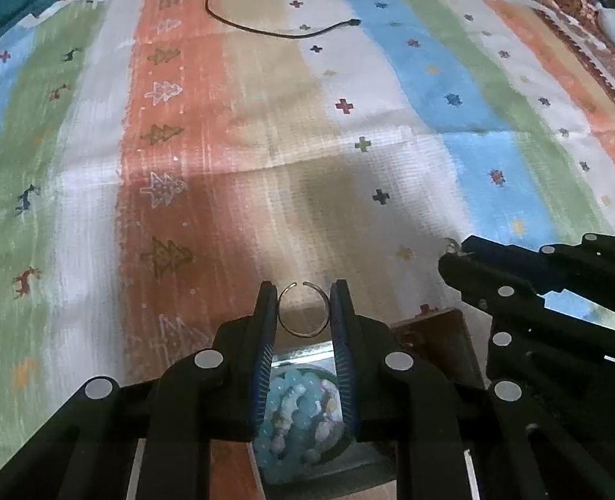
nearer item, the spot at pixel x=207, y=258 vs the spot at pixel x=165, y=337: the spot at pixel x=165, y=337
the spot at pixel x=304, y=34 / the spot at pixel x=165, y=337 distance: 393 millimeters
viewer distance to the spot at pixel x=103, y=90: 331 millimeters
